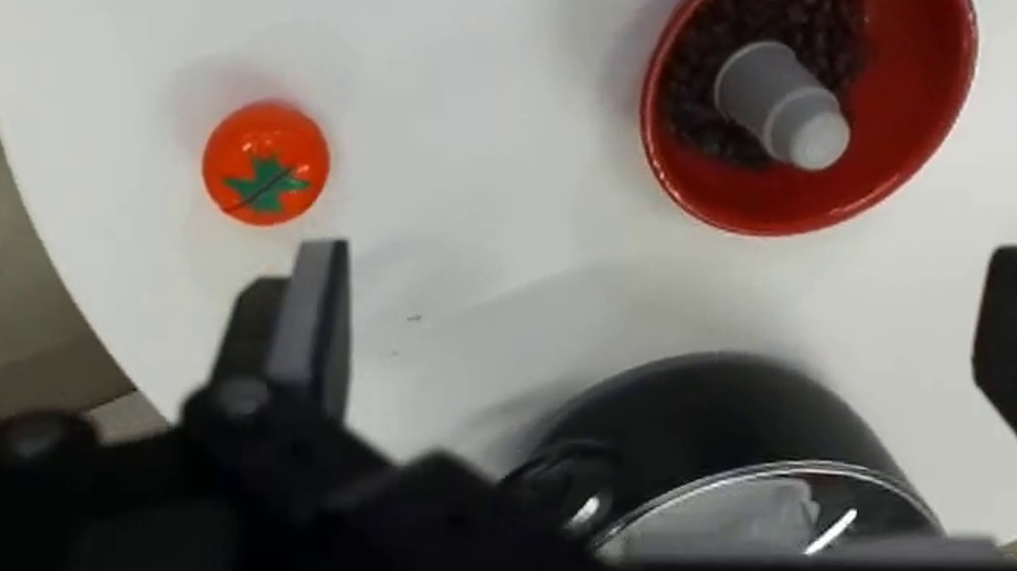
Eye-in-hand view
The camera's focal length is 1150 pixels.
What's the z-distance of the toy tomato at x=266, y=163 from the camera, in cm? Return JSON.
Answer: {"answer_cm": 53.0}
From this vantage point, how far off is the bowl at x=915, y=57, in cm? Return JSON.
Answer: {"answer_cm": 57.3}
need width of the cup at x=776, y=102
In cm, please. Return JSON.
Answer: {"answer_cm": 4.0}
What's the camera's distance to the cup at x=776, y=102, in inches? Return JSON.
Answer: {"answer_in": 21.2}
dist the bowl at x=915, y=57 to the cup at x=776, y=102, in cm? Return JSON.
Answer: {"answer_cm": 9.0}
